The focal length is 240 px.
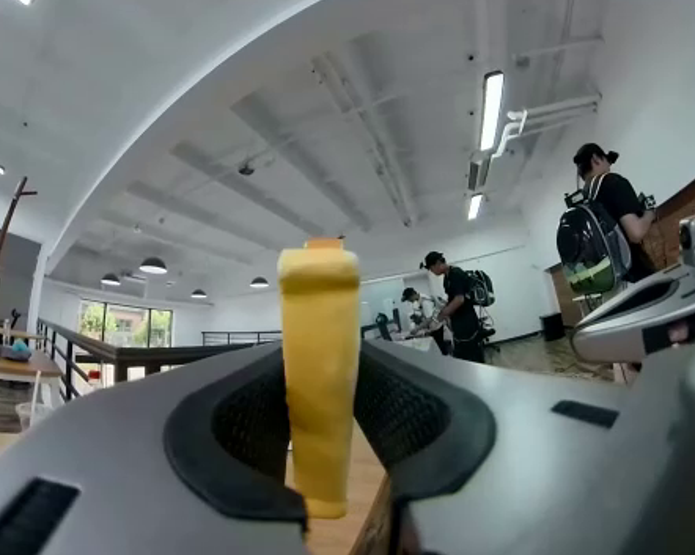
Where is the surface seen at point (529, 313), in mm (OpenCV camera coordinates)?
(4326, 1021, 5113)

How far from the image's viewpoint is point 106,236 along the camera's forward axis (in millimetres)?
4005

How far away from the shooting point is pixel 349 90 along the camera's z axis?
81.96 inches

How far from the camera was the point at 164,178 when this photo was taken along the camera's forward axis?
321.2 cm

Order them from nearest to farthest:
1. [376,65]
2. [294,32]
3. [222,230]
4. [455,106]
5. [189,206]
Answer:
[294,32]
[376,65]
[455,106]
[189,206]
[222,230]

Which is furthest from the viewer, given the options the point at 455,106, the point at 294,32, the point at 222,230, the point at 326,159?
the point at 222,230

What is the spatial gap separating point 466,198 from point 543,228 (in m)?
1.95

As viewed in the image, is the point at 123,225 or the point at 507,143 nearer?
the point at 507,143

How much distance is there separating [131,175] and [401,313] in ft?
19.71

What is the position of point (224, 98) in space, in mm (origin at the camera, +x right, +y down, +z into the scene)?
(-587, -837, 831)

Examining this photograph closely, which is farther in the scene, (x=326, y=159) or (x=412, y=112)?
(x=326, y=159)

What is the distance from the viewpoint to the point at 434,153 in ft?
11.36

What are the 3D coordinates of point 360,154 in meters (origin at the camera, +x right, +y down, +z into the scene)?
(0.245, -1.976, 3.507)

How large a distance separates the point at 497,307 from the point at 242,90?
20.757ft

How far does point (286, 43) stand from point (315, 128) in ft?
8.07

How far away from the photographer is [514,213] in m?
5.46

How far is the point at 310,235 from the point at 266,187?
230.9 cm

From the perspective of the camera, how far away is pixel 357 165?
3.81 meters

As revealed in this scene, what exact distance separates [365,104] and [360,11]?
1.89 meters

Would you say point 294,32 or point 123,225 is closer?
point 294,32

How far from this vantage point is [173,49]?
44.70 inches

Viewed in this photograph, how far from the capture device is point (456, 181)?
14.461 ft

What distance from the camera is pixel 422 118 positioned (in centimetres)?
269.2
